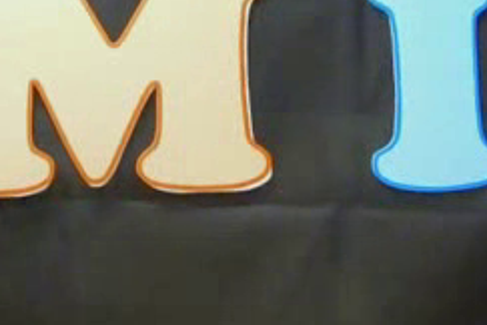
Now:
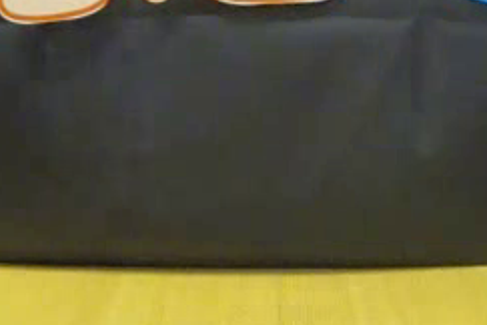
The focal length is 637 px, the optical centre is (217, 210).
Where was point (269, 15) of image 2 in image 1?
[199, 201]
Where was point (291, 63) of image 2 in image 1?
[217, 245]
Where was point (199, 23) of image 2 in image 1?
[134, 207]
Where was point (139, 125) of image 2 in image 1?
[73, 296]
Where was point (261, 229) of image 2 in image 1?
out of view
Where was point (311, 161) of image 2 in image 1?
out of view
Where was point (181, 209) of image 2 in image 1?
out of view
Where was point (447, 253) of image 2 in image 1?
out of view
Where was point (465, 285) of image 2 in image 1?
out of view
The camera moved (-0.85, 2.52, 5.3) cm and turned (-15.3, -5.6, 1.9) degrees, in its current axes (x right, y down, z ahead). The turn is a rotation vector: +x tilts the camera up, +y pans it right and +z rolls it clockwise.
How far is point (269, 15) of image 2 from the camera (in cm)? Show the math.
In image 1: (199, 201)
Lens distortion: too large to triangulate
Depth: about 60.9 cm
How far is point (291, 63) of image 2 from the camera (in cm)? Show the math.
In image 1: (217, 245)
Lens distortion: too large to triangulate
Depth: about 62.7 cm
